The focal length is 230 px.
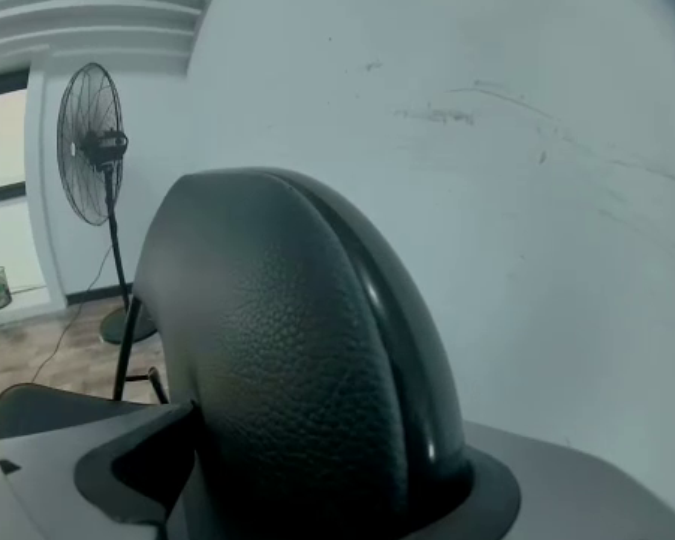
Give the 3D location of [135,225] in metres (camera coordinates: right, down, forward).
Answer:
(-1.348, -0.359, 1.169)

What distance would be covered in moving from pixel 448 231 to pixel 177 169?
66.88 inches

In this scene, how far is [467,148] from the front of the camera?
22.3cm

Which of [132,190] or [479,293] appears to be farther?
[132,190]

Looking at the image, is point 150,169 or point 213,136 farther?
point 150,169

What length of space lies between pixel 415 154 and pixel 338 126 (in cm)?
14.2

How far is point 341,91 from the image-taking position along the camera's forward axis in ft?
1.051

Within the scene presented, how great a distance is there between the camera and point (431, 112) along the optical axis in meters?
0.241

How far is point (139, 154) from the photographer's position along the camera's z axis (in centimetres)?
105.9

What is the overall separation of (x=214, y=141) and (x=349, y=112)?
0.659 m

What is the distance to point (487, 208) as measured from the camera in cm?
21.9

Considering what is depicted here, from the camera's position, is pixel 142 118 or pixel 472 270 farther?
pixel 142 118

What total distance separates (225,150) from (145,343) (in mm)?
1088

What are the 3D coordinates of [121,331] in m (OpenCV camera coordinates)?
(-1.201, 0.320, 0.884)

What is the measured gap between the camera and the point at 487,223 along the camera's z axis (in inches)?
8.65

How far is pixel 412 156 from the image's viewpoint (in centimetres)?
26.7

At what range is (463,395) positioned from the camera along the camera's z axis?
23.6 cm

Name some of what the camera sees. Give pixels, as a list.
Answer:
- backrest [289,358]
